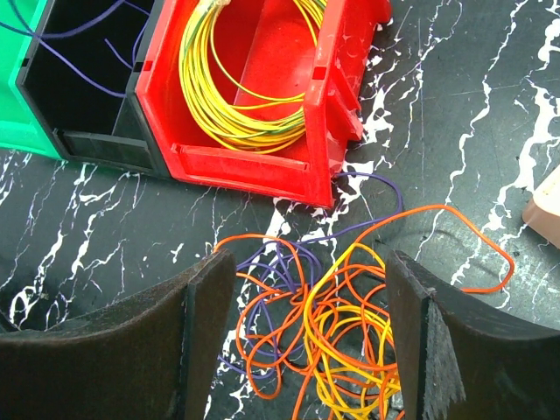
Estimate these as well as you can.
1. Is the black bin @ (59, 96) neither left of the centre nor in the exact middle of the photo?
no
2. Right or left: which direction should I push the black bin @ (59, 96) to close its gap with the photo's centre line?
right
